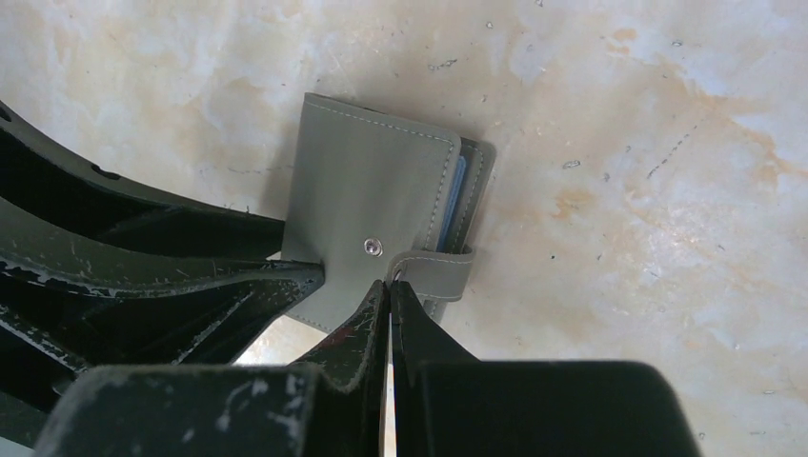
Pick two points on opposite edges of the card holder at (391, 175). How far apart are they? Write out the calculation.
Actual size ~ 7.8 cm
Edges: (289, 206), (464, 242)
Size in the image = sqrt((464 - 289)**2 + (242 - 206)**2) = 179 px
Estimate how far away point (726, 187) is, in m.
0.137
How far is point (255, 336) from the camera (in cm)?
16.8
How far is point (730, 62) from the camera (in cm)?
12.9
